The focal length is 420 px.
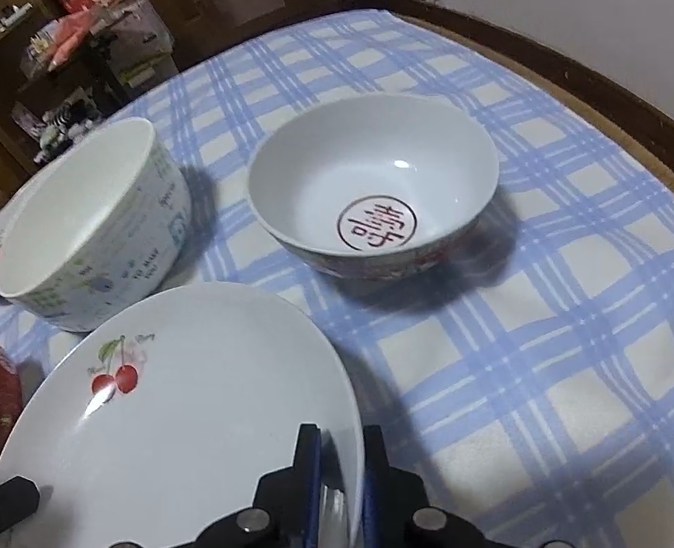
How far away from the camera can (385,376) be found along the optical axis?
173 mm

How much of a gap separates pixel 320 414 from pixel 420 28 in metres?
0.43

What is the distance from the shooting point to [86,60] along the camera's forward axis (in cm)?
128.7

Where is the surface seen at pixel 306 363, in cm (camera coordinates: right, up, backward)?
(-1.0, -3.0, -13.8)

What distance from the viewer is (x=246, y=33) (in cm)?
183.9

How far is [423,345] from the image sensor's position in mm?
177

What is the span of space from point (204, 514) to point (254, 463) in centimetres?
3.1

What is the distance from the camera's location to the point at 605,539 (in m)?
0.11

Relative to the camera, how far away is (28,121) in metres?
1.20

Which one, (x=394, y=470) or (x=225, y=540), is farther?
(x=394, y=470)

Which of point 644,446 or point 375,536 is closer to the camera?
point 375,536

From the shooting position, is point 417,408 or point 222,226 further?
point 222,226

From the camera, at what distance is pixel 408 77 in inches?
12.59

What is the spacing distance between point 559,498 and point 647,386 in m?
0.07

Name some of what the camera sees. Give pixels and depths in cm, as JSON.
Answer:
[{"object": "blue checked cloth", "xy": [580, 354], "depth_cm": 15.5}, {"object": "red character", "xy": [377, 224], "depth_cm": 21.8}]

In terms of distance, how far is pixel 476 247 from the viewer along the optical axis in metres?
0.20

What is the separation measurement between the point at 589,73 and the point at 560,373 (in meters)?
1.09

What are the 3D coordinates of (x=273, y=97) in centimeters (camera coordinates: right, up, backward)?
(-5.3, 15.2, -33.9)
